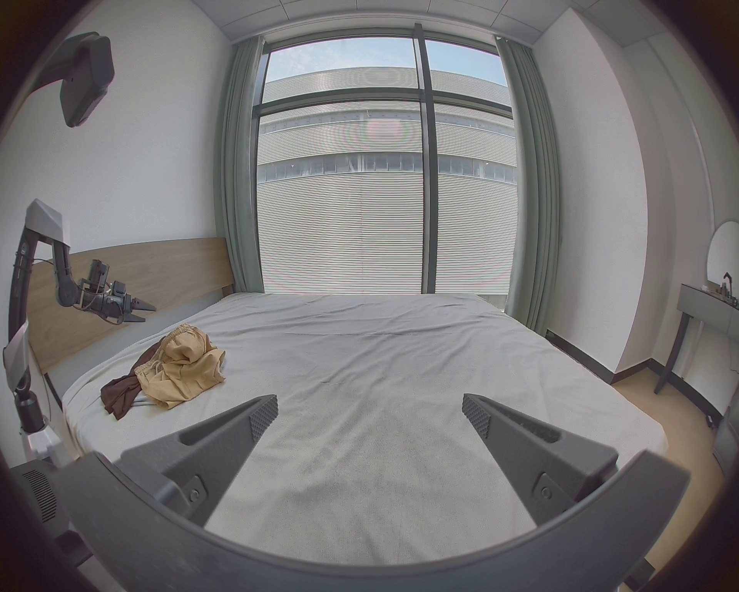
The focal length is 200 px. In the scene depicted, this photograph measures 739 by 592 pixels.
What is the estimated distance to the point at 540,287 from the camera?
50.71 inches

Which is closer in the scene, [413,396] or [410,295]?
[413,396]

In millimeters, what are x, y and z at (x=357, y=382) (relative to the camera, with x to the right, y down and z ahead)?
(-33, 243, 537)

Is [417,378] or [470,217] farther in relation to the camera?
[470,217]

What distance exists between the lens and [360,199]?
1.461 meters

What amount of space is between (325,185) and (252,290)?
1.036 m

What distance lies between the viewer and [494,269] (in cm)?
145.4

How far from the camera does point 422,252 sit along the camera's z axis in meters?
1.540

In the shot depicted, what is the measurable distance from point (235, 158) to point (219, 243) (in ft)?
2.229

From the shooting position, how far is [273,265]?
1.583 m

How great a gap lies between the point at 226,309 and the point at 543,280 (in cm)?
231.8

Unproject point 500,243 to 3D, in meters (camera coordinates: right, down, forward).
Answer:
(1.061, -0.424, 1.400)

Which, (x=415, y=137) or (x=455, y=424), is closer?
(x=455, y=424)

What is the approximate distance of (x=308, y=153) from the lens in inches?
53.85

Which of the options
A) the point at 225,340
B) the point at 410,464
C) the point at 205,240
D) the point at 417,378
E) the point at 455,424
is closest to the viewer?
the point at 410,464

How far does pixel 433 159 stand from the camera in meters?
1.241

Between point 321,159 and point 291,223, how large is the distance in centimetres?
56.9

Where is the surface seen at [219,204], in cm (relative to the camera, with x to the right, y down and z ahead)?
(-121.3, -75.1, 130.1)

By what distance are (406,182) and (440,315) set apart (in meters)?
1.064

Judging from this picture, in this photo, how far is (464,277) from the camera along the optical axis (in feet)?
4.860

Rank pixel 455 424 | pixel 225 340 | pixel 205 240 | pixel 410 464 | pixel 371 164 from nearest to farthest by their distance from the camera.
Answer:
pixel 410 464 → pixel 455 424 → pixel 225 340 → pixel 205 240 → pixel 371 164

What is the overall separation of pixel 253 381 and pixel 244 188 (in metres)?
1.438

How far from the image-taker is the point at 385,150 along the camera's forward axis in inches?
53.57
